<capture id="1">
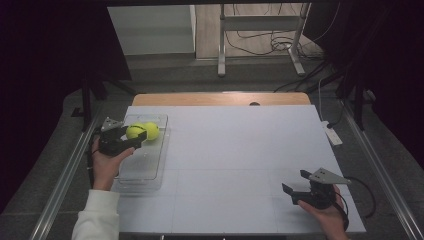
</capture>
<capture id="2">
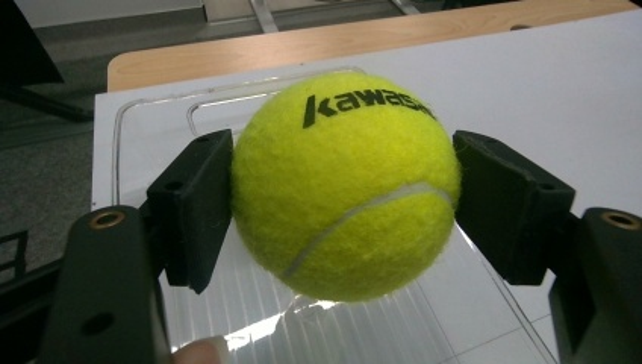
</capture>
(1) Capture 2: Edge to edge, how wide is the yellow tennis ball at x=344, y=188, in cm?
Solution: about 5.6 centimeters
